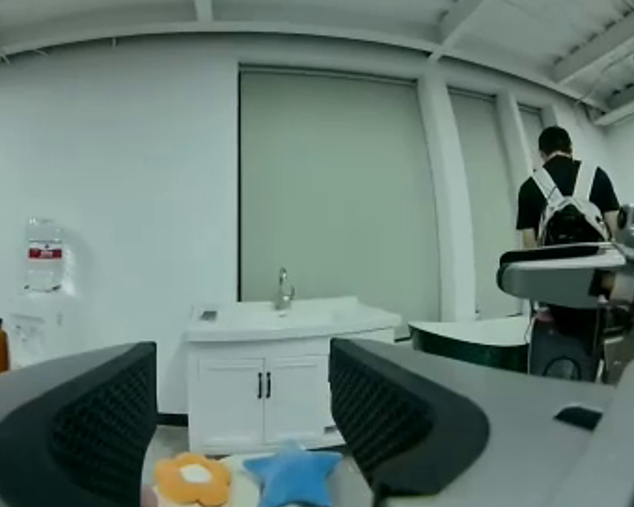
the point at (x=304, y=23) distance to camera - 1.60 m.
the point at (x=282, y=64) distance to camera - 1.82 m.
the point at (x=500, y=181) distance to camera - 2.53 m.
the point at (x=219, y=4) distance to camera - 1.39 m.
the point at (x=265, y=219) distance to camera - 1.85 m.
